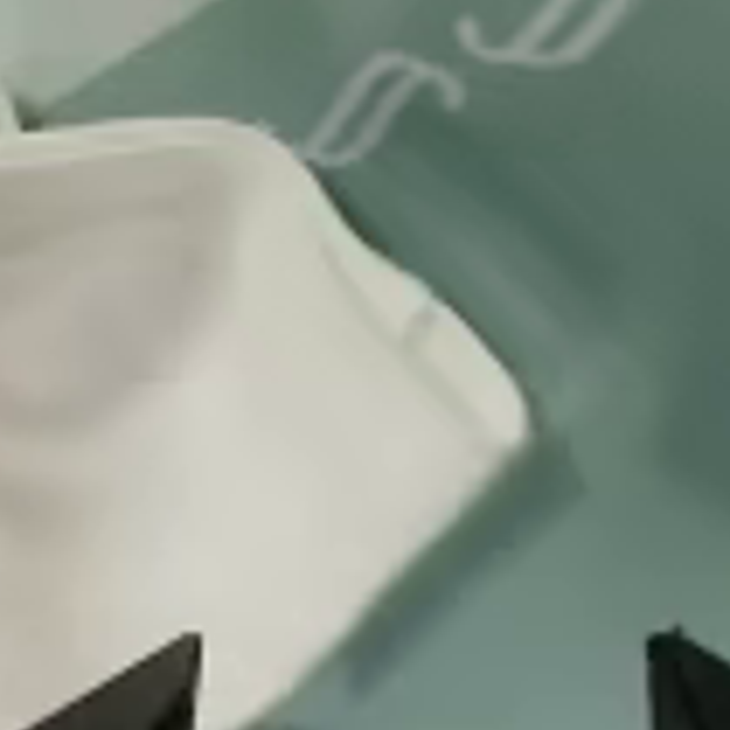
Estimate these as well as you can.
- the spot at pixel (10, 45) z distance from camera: 8.8 inches
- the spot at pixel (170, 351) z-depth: 8.9 inches
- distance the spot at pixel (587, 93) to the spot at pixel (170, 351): 3.2 inches
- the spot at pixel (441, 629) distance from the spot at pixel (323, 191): 2.5 inches
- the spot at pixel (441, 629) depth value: 8.6 inches
